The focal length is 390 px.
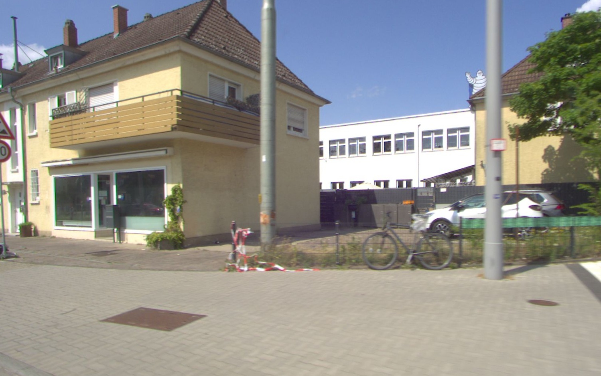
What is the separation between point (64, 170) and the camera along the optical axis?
16.8 meters

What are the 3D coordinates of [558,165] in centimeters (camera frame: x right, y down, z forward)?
(1205, -101, 1776)

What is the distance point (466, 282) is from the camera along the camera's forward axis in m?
6.44

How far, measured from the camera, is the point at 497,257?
6517 mm

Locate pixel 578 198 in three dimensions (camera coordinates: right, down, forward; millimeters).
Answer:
(11776, 432, 15982)

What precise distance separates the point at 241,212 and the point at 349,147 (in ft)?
116

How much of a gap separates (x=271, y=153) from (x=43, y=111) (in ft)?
46.1

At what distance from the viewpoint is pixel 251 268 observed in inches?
320

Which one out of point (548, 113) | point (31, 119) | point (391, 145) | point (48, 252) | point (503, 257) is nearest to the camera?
point (503, 257)

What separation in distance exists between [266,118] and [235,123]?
4.98 metres

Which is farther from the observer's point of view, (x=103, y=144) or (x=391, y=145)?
(x=391, y=145)

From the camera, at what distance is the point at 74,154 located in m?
16.5

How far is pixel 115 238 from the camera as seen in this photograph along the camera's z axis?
14.8 meters

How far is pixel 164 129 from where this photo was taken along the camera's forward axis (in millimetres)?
11805

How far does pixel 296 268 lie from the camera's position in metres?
7.96

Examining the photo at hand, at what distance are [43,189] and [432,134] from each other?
3678 cm

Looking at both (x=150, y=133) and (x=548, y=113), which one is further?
(x=548, y=113)

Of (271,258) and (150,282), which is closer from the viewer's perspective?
(150,282)

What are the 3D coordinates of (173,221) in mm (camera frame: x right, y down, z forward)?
(-4168, 1077, 13048)

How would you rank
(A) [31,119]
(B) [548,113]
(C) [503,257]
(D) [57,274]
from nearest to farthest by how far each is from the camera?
(C) [503,257] < (D) [57,274] < (B) [548,113] < (A) [31,119]

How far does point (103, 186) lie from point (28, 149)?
184 inches

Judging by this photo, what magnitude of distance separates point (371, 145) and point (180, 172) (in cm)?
3654

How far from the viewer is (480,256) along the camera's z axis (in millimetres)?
8221
